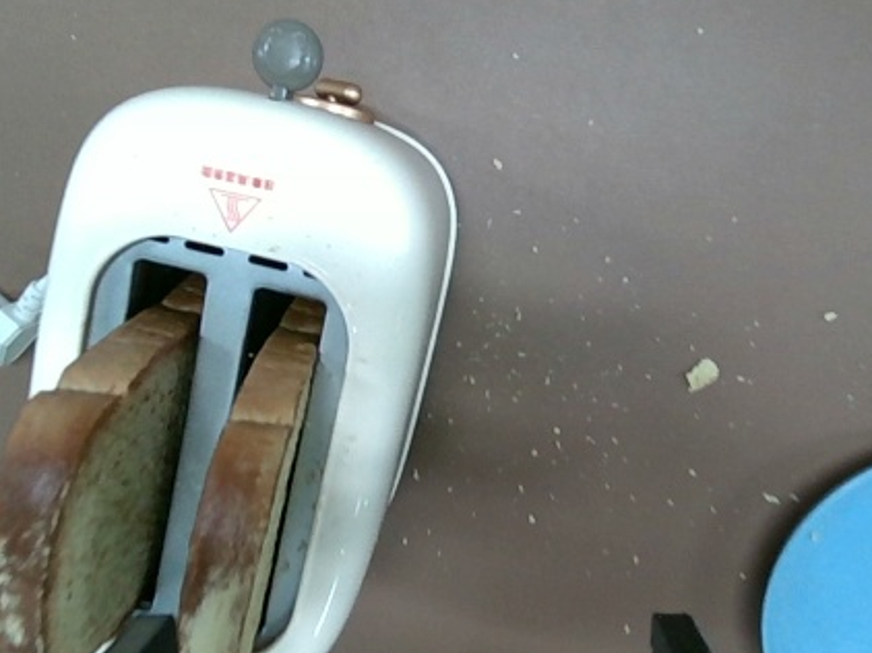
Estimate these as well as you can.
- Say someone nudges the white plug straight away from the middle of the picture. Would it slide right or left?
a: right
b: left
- b
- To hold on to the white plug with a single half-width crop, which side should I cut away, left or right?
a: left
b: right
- b
